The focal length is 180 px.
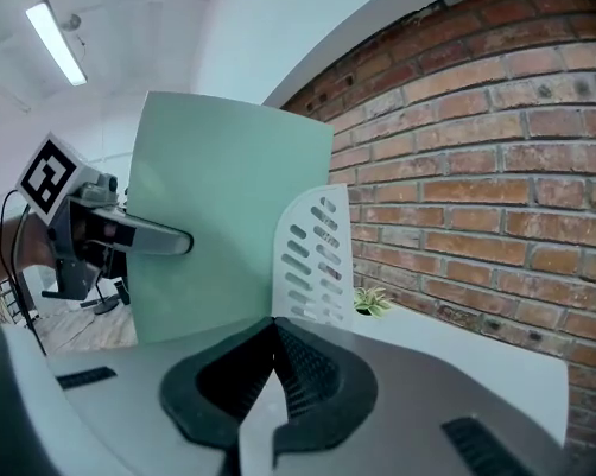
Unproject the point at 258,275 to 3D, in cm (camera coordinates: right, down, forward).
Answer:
(-4.6, 4.4, 20.3)

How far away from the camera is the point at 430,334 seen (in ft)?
1.039

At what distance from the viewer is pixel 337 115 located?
1.655 feet

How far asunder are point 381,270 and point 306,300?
0.383 m

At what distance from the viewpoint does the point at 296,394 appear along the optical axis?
81mm

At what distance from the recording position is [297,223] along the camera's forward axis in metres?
0.211

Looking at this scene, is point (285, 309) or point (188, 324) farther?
point (285, 309)

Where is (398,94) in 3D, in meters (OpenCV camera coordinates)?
(0.253, -0.343, 0.341)

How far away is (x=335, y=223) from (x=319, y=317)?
132 millimetres

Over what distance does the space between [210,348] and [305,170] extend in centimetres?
19.3

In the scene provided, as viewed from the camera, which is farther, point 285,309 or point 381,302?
point 381,302

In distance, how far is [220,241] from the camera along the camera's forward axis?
18.3 centimetres

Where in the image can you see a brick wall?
(492, 197)

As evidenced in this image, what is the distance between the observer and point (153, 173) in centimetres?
14.4

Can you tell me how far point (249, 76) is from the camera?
1.956 feet

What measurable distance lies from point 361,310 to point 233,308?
0.274 m

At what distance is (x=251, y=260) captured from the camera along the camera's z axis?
198 mm

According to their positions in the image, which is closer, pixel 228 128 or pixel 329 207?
pixel 228 128
